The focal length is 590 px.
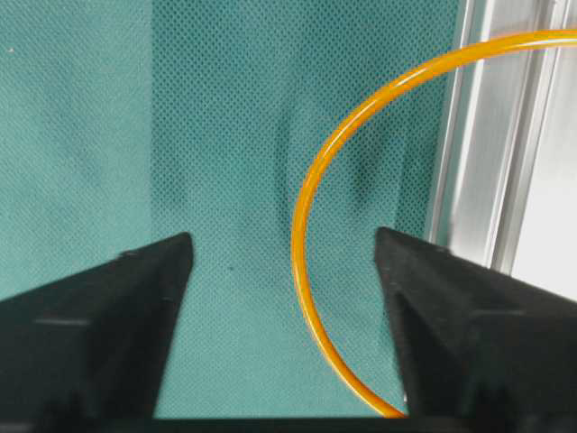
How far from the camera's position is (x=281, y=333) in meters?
0.219

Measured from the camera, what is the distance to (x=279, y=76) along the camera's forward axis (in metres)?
0.181

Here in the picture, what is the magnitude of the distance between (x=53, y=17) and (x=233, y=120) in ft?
0.206

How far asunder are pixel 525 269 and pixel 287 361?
0.096 meters

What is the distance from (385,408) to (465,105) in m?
0.098

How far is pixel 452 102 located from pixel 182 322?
0.402 feet

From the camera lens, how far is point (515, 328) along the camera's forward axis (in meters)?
0.086

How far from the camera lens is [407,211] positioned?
0.197 meters

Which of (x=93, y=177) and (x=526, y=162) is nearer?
(x=526, y=162)

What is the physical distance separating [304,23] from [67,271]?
0.390ft

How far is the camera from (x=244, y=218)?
0.200 meters

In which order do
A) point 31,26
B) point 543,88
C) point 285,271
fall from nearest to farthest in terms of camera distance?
point 543,88 < point 31,26 < point 285,271

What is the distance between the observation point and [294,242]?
7.19 inches

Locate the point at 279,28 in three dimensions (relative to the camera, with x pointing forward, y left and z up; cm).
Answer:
(17.6, 0.1, 5.9)

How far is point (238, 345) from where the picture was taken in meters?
0.222

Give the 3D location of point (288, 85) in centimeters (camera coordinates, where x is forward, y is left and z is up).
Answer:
(18.3, -0.1, 4.4)

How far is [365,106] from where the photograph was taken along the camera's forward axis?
0.545 ft

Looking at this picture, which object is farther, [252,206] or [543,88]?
[252,206]

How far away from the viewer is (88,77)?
0.605 feet

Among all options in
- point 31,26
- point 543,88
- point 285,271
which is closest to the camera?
point 543,88

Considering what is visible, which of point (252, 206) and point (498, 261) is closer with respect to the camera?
point (498, 261)

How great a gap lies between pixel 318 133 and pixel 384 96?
0.097ft

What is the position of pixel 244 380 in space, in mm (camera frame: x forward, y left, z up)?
(228, 15, -60)
